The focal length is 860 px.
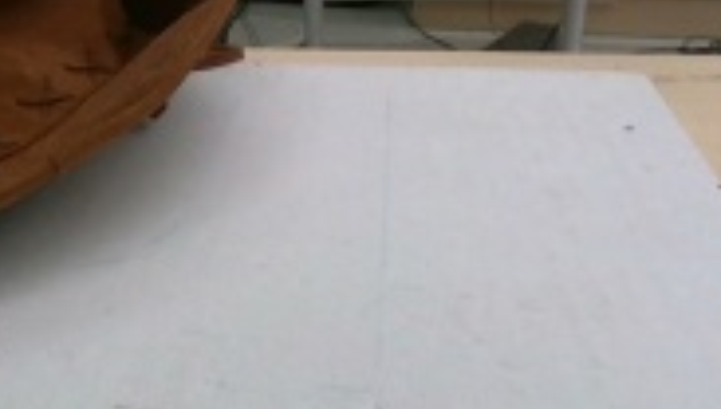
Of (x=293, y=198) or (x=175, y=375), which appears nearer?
(x=175, y=375)

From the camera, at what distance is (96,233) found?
0.972ft

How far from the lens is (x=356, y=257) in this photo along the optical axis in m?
0.286

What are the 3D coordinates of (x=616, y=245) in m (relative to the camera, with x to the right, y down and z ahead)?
(0.084, 0.013, 0.295)

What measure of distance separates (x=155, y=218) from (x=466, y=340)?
0.124 meters

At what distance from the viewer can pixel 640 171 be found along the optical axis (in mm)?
345

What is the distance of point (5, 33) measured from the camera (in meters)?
0.374

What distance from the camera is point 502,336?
25.1 cm

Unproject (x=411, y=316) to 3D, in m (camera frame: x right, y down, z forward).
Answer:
(0.014, 0.033, 0.259)

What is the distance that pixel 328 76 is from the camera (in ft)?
1.448

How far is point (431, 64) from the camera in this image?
1.541 ft

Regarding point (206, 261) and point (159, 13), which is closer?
point (206, 261)

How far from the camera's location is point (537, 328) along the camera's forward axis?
10.04 inches

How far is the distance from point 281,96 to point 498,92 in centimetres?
10.5

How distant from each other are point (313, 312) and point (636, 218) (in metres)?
0.126

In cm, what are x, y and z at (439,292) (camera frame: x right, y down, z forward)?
(2.3, 2.7, 27.0)

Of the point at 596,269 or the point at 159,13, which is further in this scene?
the point at 159,13

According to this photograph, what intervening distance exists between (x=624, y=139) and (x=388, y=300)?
0.525 ft

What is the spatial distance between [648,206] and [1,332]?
0.733 feet

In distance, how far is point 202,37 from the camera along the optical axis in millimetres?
319

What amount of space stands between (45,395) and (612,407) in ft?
0.479
